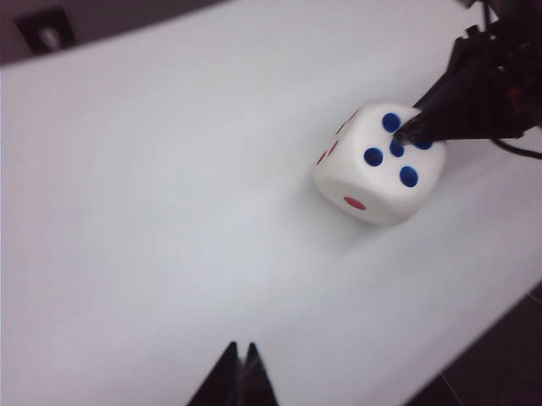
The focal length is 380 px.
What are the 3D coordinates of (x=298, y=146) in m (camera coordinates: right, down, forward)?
(0.022, -0.061, 0.411)

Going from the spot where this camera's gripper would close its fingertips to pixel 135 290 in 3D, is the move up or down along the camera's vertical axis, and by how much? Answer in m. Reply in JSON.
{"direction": "down", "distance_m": 0.037}

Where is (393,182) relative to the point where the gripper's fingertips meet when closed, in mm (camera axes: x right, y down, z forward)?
(97, -54, 197)

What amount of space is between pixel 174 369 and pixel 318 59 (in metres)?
0.36

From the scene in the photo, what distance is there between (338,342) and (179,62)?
329mm

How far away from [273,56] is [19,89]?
10.36 inches

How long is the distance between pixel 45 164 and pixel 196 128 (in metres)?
0.14

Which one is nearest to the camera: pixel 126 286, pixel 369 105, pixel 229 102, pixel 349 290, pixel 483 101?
pixel 483 101

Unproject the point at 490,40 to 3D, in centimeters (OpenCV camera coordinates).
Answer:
(14.9, -11.5, 27.1)

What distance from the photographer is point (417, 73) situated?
476 millimetres

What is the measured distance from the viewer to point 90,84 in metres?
0.39

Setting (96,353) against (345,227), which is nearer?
(96,353)

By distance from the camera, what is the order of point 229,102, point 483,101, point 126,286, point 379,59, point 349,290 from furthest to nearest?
point 379,59
point 229,102
point 349,290
point 126,286
point 483,101

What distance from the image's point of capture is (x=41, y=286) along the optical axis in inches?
12.67

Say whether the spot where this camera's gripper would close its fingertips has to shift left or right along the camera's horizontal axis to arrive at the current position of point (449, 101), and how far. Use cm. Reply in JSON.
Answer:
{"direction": "right", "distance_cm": 13.1}

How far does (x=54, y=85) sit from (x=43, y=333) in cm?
23.6

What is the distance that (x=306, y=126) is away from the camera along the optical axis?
1.382ft

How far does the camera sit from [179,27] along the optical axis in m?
0.43

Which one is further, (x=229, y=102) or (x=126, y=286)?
(x=229, y=102)

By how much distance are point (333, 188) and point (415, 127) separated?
3.21 inches

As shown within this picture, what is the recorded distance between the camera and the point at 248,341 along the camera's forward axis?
33.5 centimetres

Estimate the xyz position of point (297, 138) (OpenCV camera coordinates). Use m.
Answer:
(0.021, -0.071, 0.414)

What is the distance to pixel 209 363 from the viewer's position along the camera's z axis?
12.72 inches

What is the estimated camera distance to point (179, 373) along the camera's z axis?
0.32 meters

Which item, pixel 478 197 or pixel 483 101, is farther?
pixel 478 197

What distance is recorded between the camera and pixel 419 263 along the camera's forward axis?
38.9cm

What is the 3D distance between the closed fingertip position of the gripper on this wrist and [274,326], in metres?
0.26
